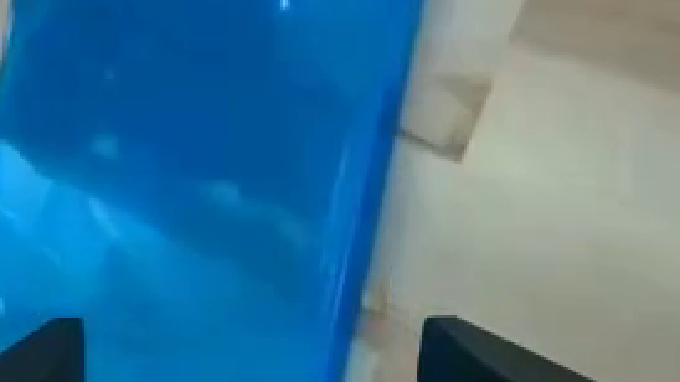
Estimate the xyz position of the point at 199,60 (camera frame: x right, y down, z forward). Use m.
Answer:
(-0.037, -0.034, 0.208)

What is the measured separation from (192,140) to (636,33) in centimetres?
10.5

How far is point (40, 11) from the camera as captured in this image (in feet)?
0.798

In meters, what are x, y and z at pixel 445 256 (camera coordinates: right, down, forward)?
(0.021, 0.014, 0.171)

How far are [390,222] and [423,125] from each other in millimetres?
22

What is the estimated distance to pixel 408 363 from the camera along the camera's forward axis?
17.3 centimetres

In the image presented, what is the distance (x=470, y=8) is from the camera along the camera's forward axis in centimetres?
17.2

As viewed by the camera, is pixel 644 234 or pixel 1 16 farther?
pixel 1 16

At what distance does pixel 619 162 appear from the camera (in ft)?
0.510

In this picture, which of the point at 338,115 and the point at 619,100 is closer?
the point at 619,100

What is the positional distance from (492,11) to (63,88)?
131 mm

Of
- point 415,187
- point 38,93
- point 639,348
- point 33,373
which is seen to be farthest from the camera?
point 38,93

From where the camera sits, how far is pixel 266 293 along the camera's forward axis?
19.1 cm

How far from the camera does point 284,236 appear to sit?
18.9cm

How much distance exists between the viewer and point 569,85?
0.161 m

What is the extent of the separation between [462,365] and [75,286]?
15.9cm

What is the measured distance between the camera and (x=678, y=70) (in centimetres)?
15.2

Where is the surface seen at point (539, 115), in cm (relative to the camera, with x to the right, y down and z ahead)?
(3.7, -1.4, 16.4)

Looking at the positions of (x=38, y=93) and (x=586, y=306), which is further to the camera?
(x=38, y=93)

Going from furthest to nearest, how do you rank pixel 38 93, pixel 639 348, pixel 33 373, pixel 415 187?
pixel 38 93 > pixel 415 187 > pixel 639 348 > pixel 33 373

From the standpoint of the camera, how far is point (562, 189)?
0.160 m

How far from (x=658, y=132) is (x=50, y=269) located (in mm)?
165
